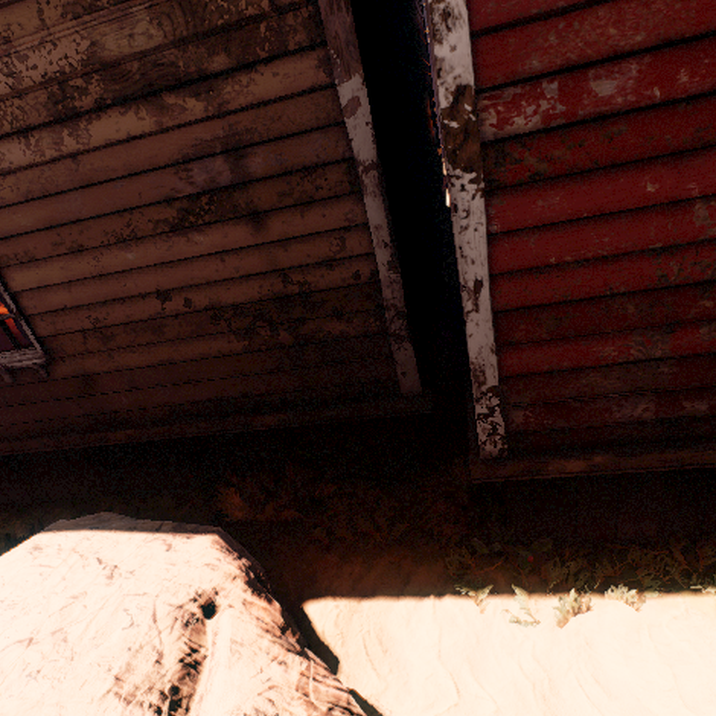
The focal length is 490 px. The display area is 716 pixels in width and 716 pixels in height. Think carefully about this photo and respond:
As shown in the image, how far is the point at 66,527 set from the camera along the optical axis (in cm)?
399

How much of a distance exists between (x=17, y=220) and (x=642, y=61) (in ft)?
14.2

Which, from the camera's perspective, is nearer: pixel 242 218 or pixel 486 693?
pixel 486 693

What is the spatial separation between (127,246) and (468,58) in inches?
115

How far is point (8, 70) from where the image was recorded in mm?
3520

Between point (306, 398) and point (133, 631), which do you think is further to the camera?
point (306, 398)

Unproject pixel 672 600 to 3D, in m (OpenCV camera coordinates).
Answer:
(2.09, 1.62, 3.05)

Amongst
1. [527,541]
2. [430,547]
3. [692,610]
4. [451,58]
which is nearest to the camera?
[451,58]

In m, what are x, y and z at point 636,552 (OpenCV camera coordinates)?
(2.05, 1.44, 3.42)

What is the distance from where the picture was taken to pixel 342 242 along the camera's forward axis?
12.1 feet

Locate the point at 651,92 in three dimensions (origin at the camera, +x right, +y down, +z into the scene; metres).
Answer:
(1.27, -1.14, 2.20)

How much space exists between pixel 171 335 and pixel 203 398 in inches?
25.5

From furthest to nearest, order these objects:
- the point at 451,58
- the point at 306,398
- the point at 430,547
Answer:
1. the point at 306,398
2. the point at 430,547
3. the point at 451,58

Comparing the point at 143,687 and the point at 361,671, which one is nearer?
the point at 143,687

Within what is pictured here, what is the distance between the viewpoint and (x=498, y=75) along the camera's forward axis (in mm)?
2271

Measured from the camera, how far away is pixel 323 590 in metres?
3.77

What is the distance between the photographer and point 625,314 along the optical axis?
2.65 metres

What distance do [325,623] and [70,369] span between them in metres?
3.29

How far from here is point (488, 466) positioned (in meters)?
3.14

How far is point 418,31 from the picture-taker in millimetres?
10051

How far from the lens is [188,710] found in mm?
2367

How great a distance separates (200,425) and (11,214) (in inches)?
87.6

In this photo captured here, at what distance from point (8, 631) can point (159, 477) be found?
8.42 feet
